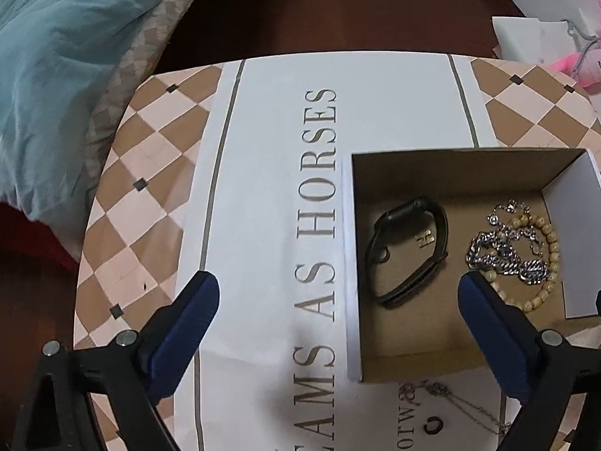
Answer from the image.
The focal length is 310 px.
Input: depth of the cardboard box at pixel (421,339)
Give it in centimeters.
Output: 18.8 cm or so.
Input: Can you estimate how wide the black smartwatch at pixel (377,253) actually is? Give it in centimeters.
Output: I'd estimate 7.3 cm.
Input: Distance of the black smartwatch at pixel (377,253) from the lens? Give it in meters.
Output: I'd estimate 0.215 m.
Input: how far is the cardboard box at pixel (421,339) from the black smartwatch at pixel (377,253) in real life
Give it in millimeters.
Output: ~70 mm
